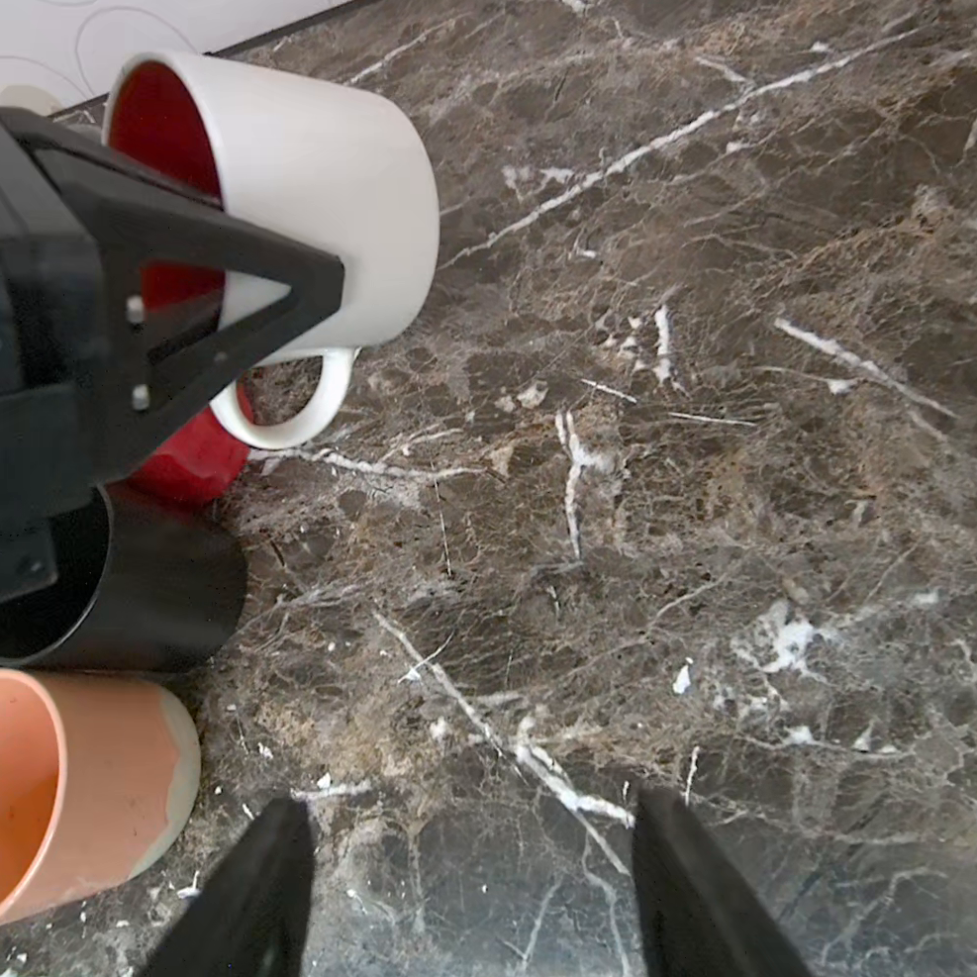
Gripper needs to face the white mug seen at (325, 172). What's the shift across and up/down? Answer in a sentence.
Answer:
The alignment correction needed for the white mug seen at (325, 172) in the end effector's frame is 3.9 cm to the left and 6.8 cm up.
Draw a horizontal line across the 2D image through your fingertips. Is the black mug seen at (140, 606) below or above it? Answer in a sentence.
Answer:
The black mug seen at (140, 606) appears above the fingertips in the 2D image.
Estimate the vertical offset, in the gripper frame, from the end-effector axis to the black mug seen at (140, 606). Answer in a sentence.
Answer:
The TCP, moving up or down in the gripper's frame to center on the black mug seen at (140, 606), needs to go 10.1 cm down.
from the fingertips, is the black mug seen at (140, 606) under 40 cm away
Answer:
yep
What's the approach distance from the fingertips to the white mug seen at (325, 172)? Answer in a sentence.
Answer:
The forward distance from the fingertips along the gripper's pointing direction to the white mug seen at (325, 172) is 13.9 cm.
